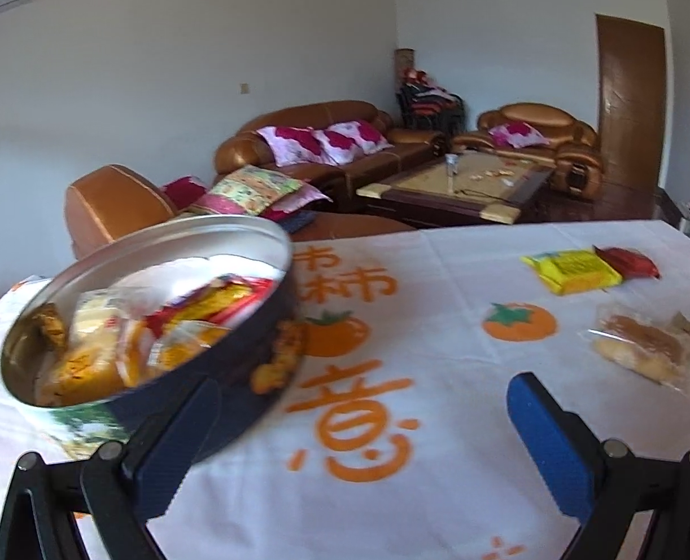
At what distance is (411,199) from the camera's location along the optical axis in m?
1.53

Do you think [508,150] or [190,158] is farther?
[508,150]

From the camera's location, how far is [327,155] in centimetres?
242.1

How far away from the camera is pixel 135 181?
3.559 feet

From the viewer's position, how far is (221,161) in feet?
7.83

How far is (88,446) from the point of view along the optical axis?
0.13 metres

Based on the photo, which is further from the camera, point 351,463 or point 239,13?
point 239,13

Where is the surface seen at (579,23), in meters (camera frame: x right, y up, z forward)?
(2.560, 2.874, 2.352)

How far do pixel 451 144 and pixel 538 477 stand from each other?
3539mm

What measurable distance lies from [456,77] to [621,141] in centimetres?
216.9

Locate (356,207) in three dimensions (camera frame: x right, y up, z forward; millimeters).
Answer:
(56, 361, 1706)

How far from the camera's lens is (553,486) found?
0.212ft

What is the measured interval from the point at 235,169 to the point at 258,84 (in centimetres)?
88.0

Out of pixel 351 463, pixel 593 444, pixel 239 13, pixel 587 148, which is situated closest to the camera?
pixel 593 444

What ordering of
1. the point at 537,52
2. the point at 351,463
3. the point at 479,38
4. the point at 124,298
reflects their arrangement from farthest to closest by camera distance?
the point at 479,38 → the point at 537,52 → the point at 124,298 → the point at 351,463

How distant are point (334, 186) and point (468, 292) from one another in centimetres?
197.3

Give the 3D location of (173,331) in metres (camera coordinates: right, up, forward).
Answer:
(-0.111, -0.033, 0.203)

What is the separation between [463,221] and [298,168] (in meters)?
1.21

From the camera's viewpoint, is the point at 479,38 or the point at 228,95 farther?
the point at 479,38

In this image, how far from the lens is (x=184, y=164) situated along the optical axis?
2271 mm

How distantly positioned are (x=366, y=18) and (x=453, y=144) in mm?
1935

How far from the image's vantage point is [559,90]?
2909 mm

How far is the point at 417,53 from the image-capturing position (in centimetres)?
371.9
